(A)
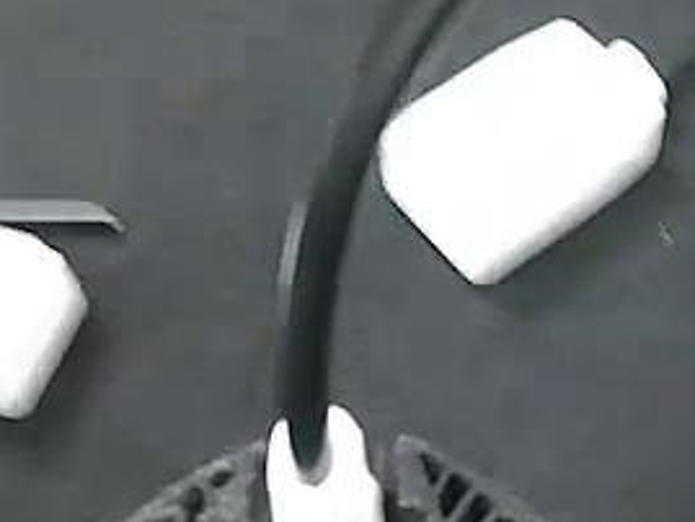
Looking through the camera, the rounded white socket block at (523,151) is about 22.1 centimetres away.
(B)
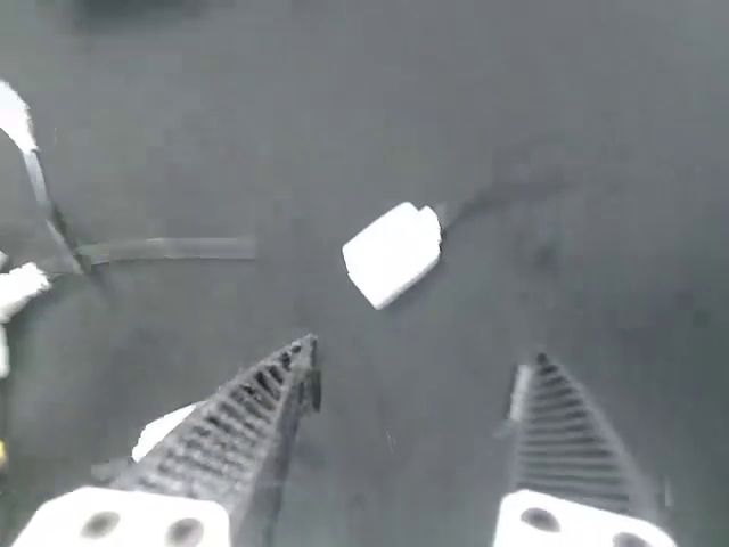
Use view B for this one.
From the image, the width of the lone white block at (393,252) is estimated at 4.2 centimetres.
